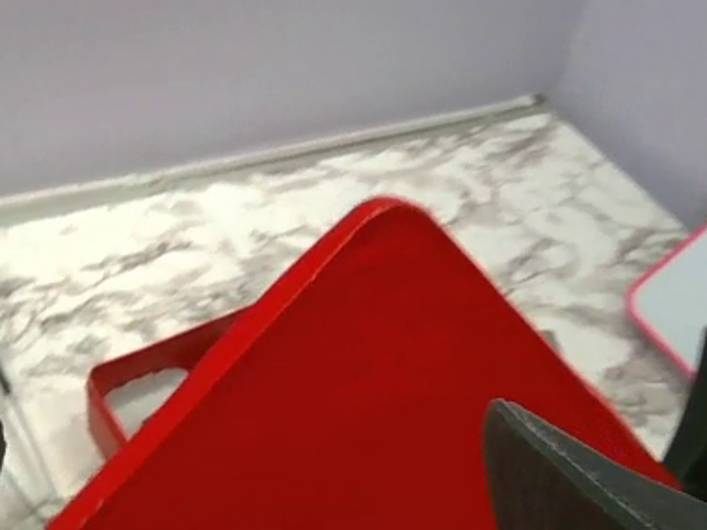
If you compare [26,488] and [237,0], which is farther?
[237,0]

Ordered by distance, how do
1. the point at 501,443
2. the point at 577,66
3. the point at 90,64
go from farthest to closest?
the point at 577,66
the point at 90,64
the point at 501,443

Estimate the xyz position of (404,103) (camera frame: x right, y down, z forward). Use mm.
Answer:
(56, -184, 948)

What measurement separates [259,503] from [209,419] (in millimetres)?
32

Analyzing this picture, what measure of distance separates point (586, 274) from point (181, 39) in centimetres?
45.1

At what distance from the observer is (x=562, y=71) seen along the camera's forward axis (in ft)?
3.501

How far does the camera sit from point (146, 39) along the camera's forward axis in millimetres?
702

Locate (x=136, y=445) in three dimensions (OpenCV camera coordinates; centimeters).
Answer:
(-6.2, 5.1, 22.2)

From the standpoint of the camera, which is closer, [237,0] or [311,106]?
[237,0]

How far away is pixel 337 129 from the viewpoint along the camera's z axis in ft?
2.992

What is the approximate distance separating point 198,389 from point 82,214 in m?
0.556

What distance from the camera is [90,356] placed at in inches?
24.37

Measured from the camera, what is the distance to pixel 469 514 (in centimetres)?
26.0

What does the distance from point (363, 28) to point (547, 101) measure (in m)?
0.355

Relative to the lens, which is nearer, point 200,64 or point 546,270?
point 200,64

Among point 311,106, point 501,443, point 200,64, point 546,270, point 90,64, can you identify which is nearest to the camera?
point 501,443

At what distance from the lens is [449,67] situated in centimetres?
95.1

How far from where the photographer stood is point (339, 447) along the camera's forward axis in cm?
23.5

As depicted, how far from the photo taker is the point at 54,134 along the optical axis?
0.713 metres

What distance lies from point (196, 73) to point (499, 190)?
348 mm

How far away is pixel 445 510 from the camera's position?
256 mm

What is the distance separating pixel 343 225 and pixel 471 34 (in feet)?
2.496

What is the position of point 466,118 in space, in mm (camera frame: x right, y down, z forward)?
(130, -173, 985)
